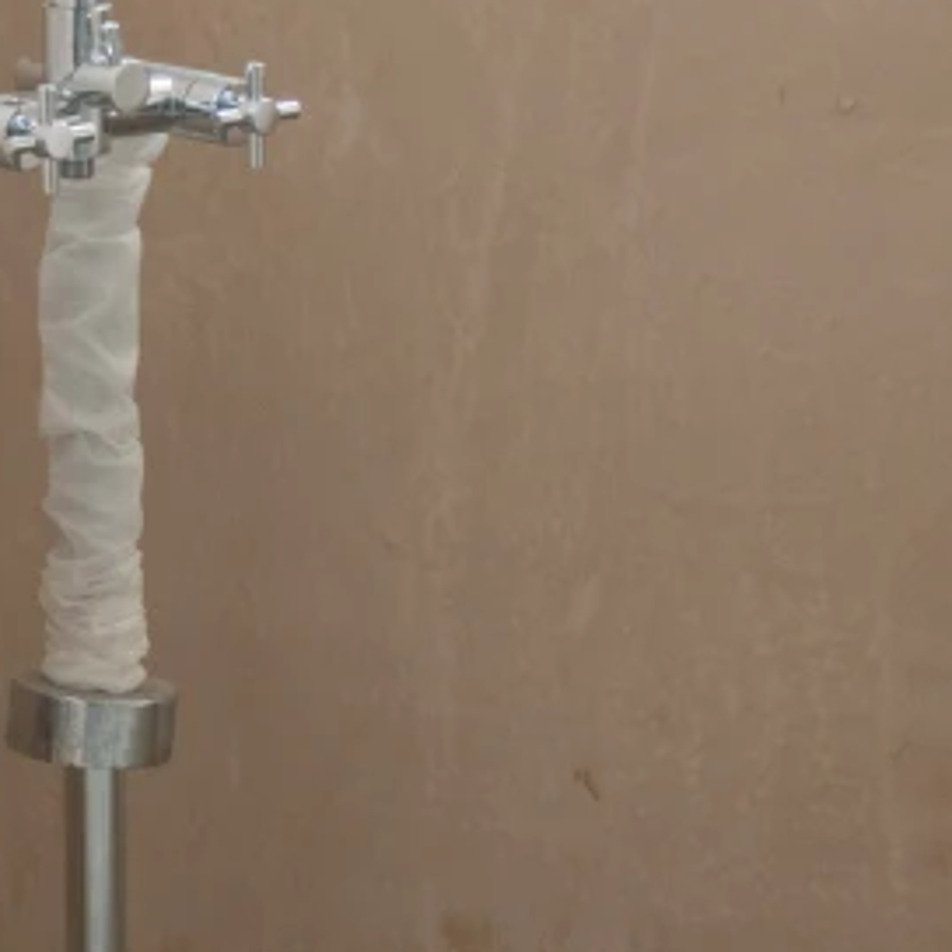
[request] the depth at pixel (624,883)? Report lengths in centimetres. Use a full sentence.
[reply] Pixel (624,883) sits 297.3 cm from the camera.
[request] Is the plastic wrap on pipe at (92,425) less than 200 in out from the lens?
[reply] yes
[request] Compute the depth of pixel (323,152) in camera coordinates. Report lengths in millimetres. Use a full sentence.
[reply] Pixel (323,152) is at a depth of 2923 mm.
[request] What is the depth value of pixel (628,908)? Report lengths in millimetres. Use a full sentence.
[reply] The depth of pixel (628,908) is 2976 mm.
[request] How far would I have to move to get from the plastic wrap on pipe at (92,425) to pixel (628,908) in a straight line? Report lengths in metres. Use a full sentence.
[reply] The direct distance between the plastic wrap on pipe at (92,425) and pixel (628,908) works out to 0.555 m.
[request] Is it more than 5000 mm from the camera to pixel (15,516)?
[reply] no
